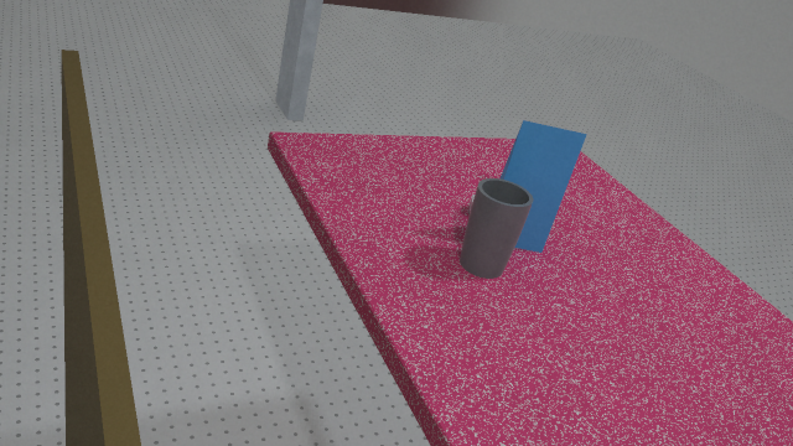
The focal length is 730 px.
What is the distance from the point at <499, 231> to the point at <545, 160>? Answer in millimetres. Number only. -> 120
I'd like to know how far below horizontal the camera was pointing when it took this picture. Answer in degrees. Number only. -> 29
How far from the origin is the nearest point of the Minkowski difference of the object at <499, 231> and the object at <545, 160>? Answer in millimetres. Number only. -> 28
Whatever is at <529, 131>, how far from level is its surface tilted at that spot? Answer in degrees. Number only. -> 90
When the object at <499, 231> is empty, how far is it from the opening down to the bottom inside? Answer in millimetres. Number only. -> 97
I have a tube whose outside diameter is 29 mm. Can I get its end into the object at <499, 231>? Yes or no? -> yes
